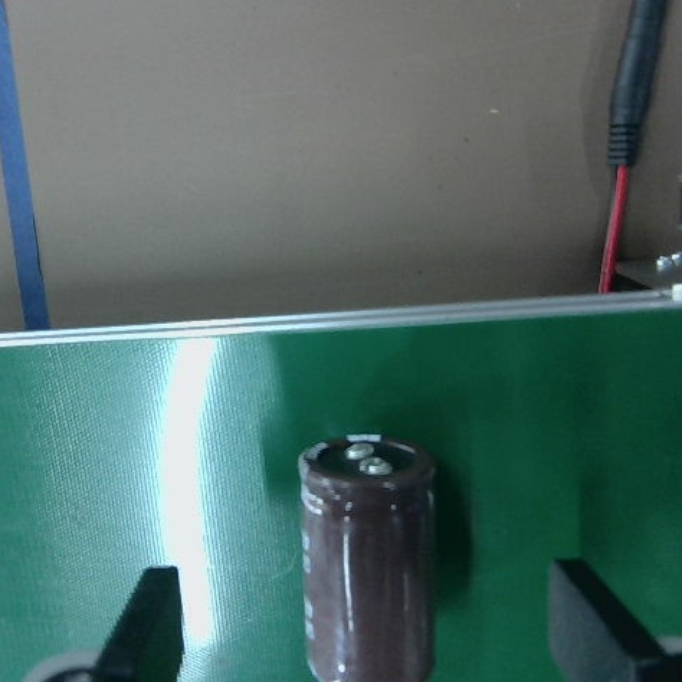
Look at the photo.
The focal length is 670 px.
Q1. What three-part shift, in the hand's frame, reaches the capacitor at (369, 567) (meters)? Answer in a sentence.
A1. For the jaws to reach the capacitor at (369, 567), they need to travel 0.001 metres to the right, 0.009 metres up and 0.011 metres back.

